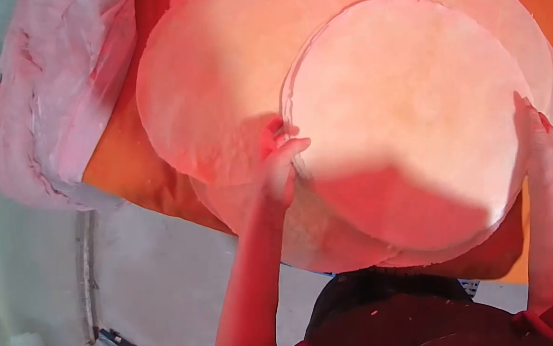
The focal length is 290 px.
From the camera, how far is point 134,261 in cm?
141.2

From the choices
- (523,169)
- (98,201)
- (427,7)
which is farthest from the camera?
(98,201)

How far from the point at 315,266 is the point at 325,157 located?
15.7cm

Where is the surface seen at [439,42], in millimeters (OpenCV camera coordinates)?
(241, -199, 350)

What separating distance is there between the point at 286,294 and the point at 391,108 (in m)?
1.036

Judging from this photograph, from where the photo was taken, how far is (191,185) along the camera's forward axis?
1.417ft

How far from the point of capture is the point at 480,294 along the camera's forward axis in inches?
37.14

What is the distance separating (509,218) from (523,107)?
17.4cm

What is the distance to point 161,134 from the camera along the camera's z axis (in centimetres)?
45.2

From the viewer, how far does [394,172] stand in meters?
0.370

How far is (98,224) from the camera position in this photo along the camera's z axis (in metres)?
1.403

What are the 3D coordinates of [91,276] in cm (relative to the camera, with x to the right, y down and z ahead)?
(-113.2, 61.2, 138.2)

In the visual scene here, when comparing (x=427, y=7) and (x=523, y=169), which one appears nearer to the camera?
(x=523, y=169)

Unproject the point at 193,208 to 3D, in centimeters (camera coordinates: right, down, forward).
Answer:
(-13.5, 5.6, 44.8)

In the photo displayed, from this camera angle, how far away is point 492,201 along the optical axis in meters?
0.334

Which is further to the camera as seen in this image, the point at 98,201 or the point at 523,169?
the point at 98,201

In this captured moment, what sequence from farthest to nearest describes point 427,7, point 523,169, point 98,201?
point 98,201, point 427,7, point 523,169

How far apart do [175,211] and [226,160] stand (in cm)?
13.3

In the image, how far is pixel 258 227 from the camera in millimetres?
312

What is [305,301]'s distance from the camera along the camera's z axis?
1.150 metres

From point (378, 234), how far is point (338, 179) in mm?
96

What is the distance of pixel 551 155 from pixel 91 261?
6.412ft
